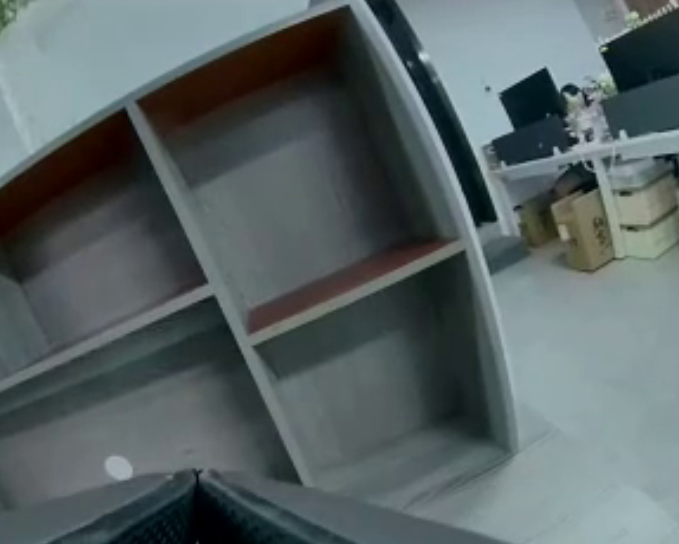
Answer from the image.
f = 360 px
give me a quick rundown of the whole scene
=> A tilted wide-angle view shows a grey cubby-style shelving unit with reddish-brown surfaces in some compartments, and a small white round spot shows in the lower left one. Dark gripper parts poke in at the bottom edge. In the background on the right there are office desks with monitors, and cardboard boxes and pale crates on the floor.
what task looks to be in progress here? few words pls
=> Possibly approaching a shelving unit; unclear from one frame
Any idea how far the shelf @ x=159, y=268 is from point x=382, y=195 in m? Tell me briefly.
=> Straight-line distance, the shelf @ x=159, y=268 to point x=382, y=195: 0.320 metres.
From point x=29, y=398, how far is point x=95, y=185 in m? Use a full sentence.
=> Point x=29, y=398 and point x=95, y=185 sit about 0.370 metres from each other.
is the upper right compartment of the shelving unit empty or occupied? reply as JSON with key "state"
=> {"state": "empty"}
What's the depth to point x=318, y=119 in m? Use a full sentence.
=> The z-distance from the camera to point x=318, y=119 is 0.474 metres.
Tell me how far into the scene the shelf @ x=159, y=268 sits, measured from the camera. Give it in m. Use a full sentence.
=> In camera coordinates, the shelf @ x=159, y=268 has a depth of 0.443 metres.
